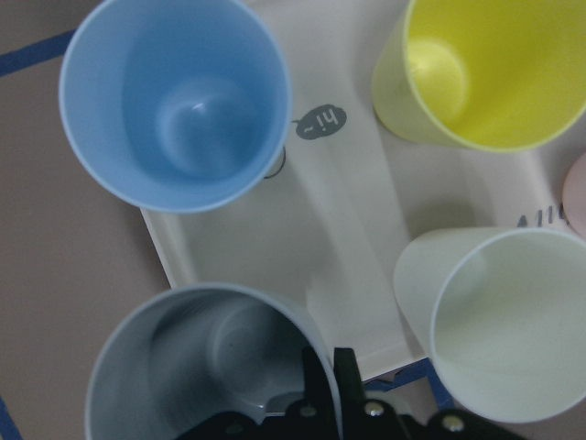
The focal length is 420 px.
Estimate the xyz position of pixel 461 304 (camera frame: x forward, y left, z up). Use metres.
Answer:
(0.239, -0.093, -0.047)

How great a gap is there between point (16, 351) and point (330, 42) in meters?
0.236

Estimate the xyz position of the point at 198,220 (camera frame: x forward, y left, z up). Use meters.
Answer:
(0.229, 0.053, 0.001)

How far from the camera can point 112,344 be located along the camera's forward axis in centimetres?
14.1

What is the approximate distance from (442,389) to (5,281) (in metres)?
0.252

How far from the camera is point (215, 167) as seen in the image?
0.739 ft

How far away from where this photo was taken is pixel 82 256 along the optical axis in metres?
0.227

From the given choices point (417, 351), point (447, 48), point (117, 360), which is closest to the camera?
point (117, 360)

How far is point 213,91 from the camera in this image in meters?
0.220

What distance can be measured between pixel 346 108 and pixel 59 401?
0.737 ft

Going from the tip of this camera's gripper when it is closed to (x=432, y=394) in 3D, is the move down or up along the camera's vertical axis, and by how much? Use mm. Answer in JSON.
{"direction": "down", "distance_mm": 45}

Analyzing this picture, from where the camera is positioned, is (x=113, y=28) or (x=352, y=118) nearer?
(x=113, y=28)

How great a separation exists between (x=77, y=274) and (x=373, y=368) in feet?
0.566

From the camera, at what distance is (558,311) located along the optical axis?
183mm

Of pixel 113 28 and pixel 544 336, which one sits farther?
pixel 544 336

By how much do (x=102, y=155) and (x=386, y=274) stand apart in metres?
0.159

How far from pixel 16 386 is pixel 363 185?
21.9cm

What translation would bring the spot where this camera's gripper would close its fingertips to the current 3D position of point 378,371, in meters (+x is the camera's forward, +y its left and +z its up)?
(0.086, -0.036, -0.029)

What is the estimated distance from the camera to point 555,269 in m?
0.179

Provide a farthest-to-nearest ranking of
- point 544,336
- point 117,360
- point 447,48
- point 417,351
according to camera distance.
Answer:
point 417,351 → point 447,48 → point 544,336 → point 117,360

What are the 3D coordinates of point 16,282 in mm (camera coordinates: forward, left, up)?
(225, 149, -32)

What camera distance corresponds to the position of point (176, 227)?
0.229 m

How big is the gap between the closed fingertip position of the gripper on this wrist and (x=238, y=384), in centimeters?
6.9

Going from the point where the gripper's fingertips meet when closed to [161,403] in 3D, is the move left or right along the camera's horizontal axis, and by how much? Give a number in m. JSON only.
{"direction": "left", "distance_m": 0.065}

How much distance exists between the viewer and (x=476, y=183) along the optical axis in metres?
0.237

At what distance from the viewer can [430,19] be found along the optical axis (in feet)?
0.661

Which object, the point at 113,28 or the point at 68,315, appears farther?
the point at 68,315
